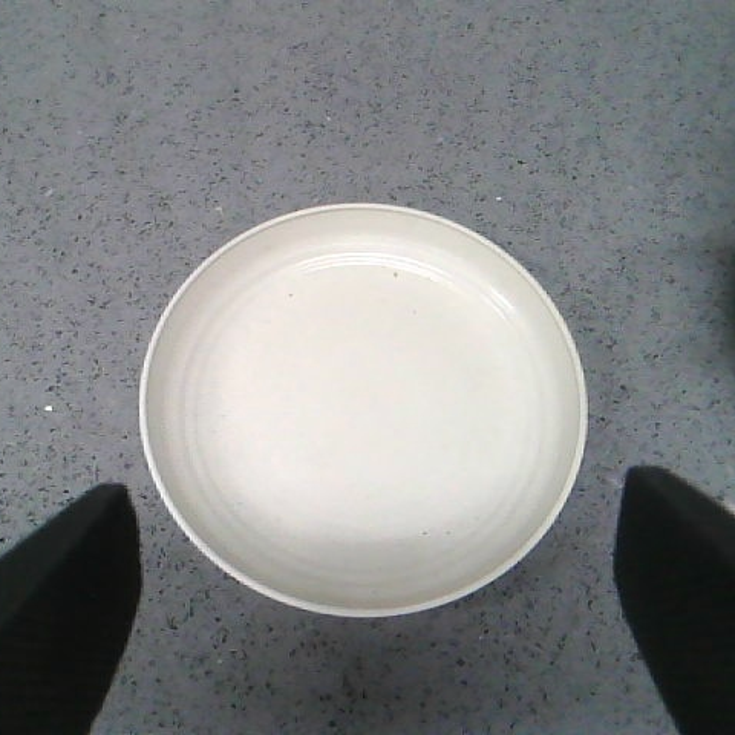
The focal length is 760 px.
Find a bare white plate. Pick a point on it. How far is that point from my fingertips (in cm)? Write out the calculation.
Where the fingertips would meet: pixel (377, 525), depth ≈ 12.0 cm
Bare white plate: pixel (365, 401), depth ≈ 34.7 cm
Ahead = object depth - fingertip depth = 34.7 - 12.0 = 22.7 cm
Right of the fingertips ≈ -0.5 cm
Down from the fingertips ≈ 0.0 cm
Distance = √(ahead² + right² + down²) = √(22.7² + (-0.5)² + 0.0²) = 22.7 cm
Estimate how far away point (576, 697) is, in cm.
30.2
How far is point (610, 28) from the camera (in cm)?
49.2
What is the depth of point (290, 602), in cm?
28.8
